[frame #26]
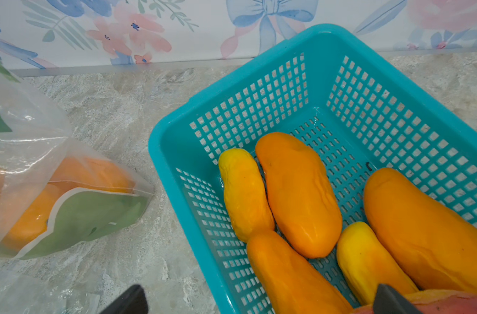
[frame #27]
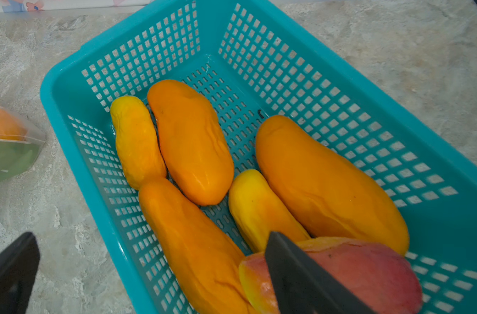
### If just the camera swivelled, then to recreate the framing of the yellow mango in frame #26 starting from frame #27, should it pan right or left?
Left.

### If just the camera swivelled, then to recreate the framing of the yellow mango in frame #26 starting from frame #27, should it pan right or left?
Left.

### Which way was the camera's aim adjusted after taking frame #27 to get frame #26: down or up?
Up.

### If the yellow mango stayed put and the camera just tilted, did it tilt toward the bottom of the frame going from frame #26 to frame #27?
Yes.

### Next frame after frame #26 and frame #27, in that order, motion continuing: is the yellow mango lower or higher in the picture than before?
Higher.

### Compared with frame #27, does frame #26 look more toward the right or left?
Left.

